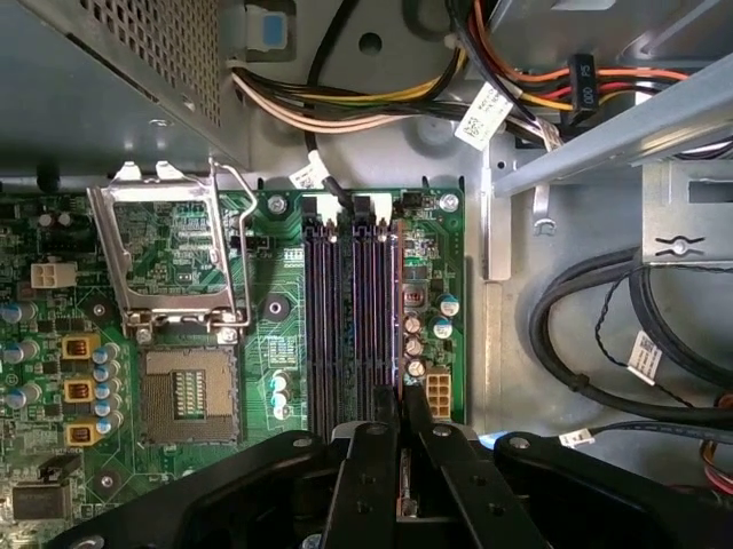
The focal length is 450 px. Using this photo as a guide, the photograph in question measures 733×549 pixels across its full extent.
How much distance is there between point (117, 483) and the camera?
19.4 cm

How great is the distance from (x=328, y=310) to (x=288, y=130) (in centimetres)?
8.0

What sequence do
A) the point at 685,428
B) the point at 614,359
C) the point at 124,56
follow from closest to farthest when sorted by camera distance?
the point at 124,56
the point at 685,428
the point at 614,359

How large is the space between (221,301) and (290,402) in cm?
5.2

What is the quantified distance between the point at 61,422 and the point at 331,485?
0.149 meters

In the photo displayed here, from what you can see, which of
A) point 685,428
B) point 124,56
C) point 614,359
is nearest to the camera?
point 124,56

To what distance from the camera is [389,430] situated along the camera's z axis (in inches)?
4.75

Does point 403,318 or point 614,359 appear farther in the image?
point 614,359

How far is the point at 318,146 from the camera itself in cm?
19.6

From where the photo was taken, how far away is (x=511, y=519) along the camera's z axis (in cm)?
7.4

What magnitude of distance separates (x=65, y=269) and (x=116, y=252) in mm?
31

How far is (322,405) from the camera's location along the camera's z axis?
18.9 cm

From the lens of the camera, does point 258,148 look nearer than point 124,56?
No

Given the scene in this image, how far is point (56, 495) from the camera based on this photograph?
19.3cm

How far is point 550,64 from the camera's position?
0.570 ft

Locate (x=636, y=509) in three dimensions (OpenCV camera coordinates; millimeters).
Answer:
(49, 42, 82)

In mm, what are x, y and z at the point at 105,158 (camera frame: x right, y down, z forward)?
(-95, -44, 163)

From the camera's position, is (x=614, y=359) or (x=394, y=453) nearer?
(x=394, y=453)

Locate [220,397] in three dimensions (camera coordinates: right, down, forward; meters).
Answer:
(-0.062, 0.050, 0.191)

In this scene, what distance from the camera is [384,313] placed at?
0.186 m

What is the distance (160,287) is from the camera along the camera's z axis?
0.618 feet

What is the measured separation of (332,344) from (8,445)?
0.146m

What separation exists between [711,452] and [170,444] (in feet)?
0.783
